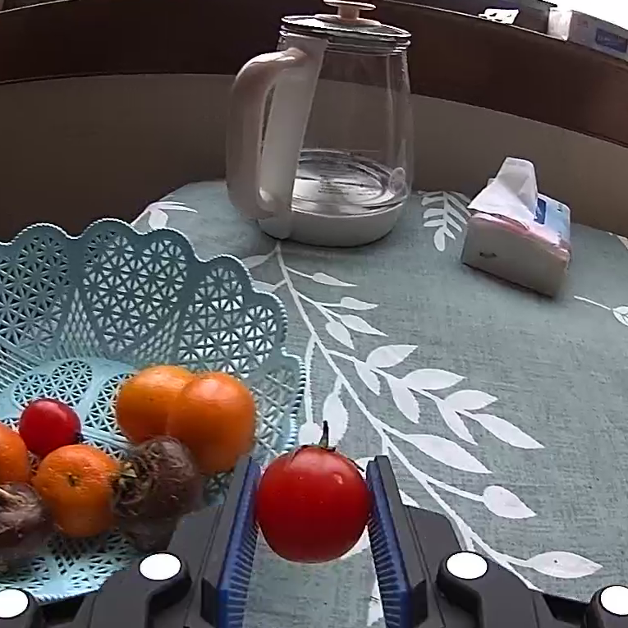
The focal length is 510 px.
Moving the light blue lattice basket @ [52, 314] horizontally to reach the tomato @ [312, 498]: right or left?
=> right
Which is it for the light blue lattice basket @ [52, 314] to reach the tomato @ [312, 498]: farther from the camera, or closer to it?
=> closer
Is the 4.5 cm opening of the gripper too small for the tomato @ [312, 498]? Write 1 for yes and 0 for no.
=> 0
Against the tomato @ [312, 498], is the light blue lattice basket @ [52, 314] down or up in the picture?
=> up
